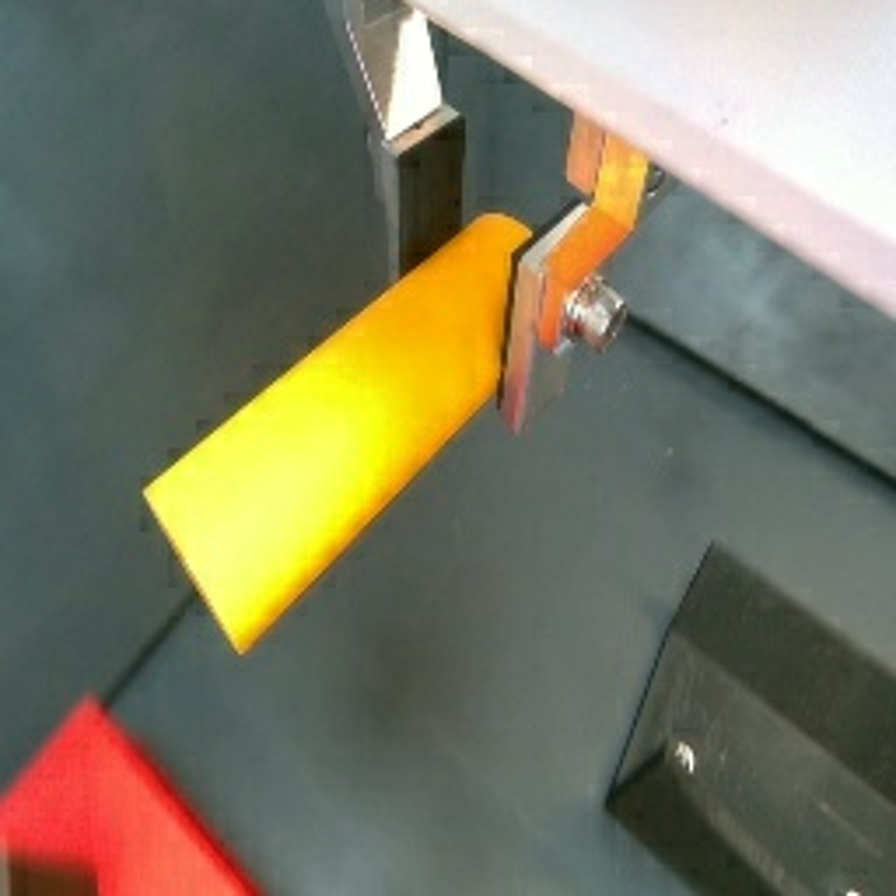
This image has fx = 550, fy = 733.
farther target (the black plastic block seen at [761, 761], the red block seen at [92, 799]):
the black plastic block
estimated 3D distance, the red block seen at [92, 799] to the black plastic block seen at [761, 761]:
11 inches
